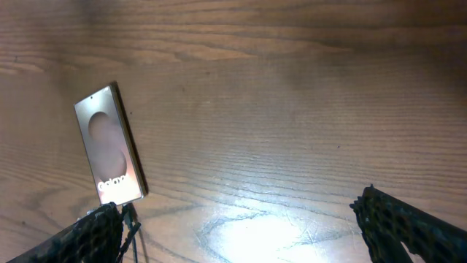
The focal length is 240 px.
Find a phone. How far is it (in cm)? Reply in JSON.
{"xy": [111, 152], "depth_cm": 32.3}
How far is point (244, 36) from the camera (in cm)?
27.9
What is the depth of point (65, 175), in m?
0.361
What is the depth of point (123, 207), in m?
0.326
